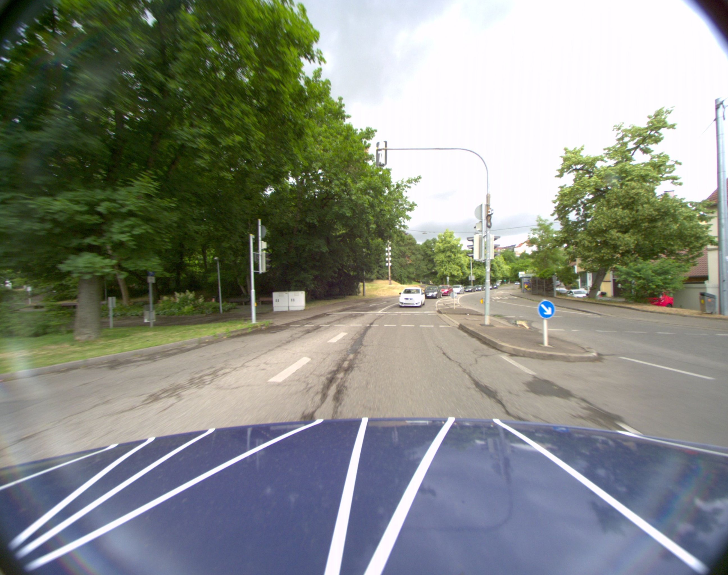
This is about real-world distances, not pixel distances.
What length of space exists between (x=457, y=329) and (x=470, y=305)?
40.8ft

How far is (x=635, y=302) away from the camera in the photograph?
14.1m

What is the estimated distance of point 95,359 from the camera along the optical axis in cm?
671

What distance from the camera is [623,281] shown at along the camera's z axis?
45.2 ft

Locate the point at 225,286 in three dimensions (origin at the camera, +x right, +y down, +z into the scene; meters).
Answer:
(-17.44, -0.44, 31.95)

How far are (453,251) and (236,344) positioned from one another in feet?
205

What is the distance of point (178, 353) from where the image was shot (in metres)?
7.59

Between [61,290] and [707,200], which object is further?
[61,290]

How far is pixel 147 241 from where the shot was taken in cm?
829

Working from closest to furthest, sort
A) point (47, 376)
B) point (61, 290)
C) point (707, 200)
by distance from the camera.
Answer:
point (47, 376), point (707, 200), point (61, 290)

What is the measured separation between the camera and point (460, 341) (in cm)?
755

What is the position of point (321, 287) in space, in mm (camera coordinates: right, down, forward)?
(-4244, -293, 24586)

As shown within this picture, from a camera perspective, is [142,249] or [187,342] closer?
[187,342]

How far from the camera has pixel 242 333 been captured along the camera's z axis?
983cm

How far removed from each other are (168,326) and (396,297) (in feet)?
82.2

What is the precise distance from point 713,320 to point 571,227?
11.7 metres

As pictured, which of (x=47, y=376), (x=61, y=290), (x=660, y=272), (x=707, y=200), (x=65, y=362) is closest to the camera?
(x=47, y=376)

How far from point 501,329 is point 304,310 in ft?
43.4

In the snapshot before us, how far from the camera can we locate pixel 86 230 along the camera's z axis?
749 centimetres

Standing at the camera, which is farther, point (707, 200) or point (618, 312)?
point (707, 200)

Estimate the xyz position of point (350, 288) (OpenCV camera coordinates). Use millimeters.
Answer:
(-1702, -221, 29547)

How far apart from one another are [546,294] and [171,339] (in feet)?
100

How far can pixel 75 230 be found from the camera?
8078mm
